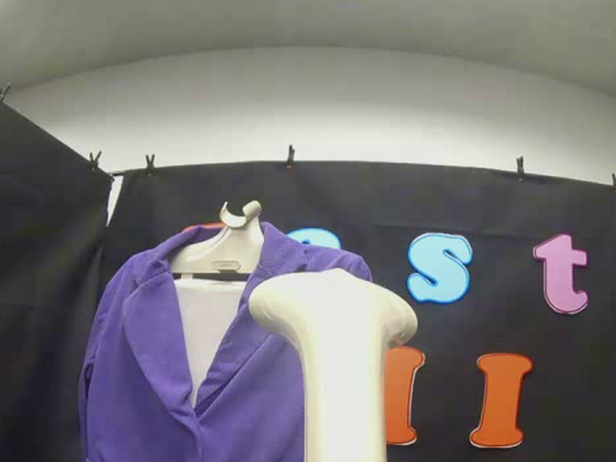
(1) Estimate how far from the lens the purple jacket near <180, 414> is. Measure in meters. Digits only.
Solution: 0.49
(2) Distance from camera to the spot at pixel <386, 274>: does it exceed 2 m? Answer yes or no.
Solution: no
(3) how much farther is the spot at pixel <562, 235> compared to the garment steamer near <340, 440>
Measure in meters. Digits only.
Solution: 1.10
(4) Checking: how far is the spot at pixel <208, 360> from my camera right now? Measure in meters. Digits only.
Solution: 0.56
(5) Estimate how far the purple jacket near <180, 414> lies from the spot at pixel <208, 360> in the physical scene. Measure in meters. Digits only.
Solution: 0.10
